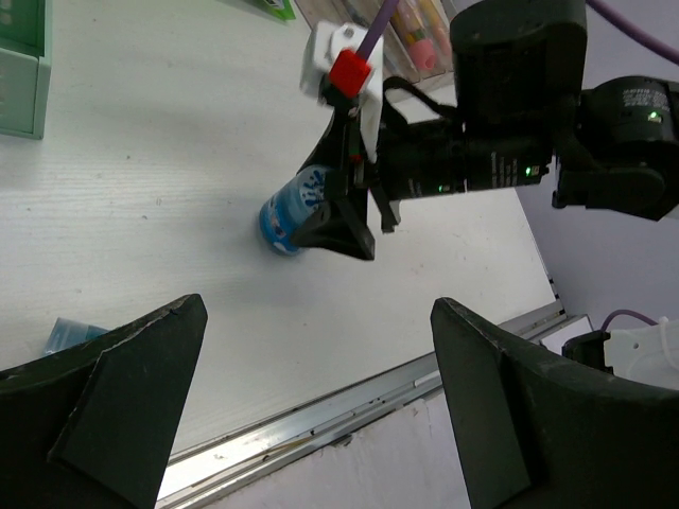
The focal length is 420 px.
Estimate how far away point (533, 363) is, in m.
0.08
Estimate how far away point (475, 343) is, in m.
0.10
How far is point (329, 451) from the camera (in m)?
0.38
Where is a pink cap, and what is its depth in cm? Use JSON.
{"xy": [422, 53], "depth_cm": 66.0}
